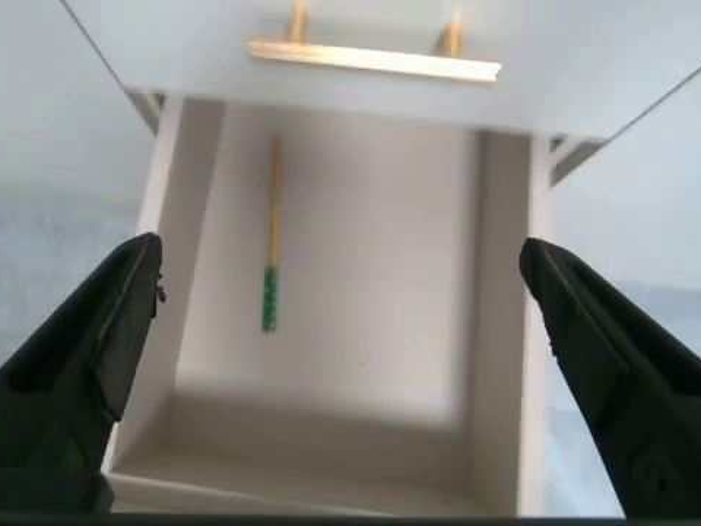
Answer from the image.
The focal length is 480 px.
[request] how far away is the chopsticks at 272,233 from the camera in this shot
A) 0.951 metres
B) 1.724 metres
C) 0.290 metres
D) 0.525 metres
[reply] D
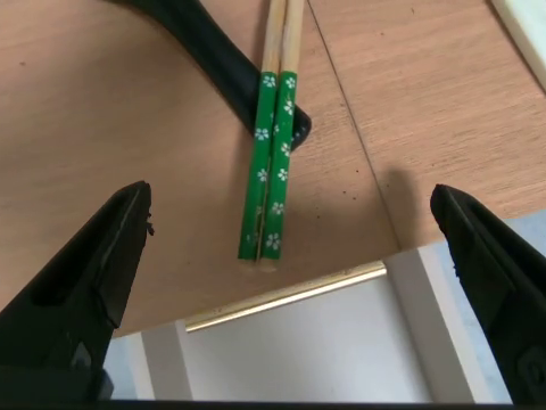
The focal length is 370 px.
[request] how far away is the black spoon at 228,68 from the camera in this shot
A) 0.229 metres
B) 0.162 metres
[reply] B
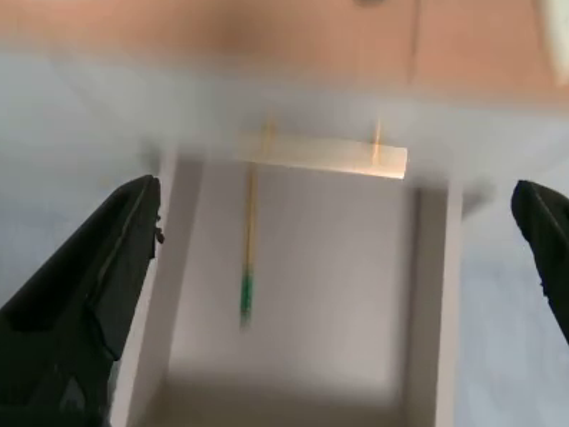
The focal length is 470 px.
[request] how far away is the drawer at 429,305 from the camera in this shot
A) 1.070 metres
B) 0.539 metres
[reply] B
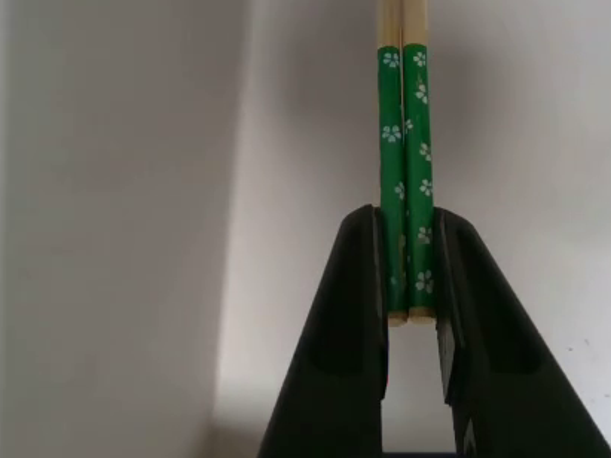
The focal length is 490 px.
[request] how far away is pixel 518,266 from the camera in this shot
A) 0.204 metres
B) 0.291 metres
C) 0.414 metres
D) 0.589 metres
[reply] A
